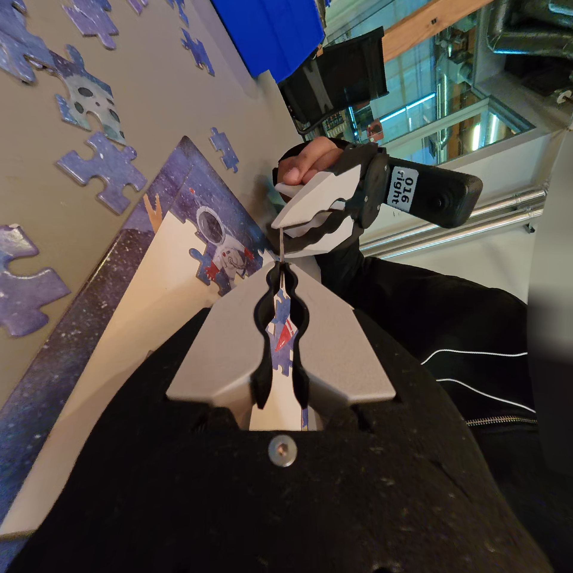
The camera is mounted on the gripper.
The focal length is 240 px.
how far away is pixel (345, 304) from the camera in this shot
0.10 m
Estimate depth: pixel (500, 451).
0.26 m
For this photo, is pixel (532, 177) or pixel (364, 94) closer to the camera?
pixel (364, 94)
Tell me how much more distant pixel (448, 155) is than pixel (50, 132).
3.75 m
Checking: how far is pixel (541, 139) from my camera right now?
2.30 m
What's the distance between pixel (345, 304) and pixel (532, 177)?
3.76 m
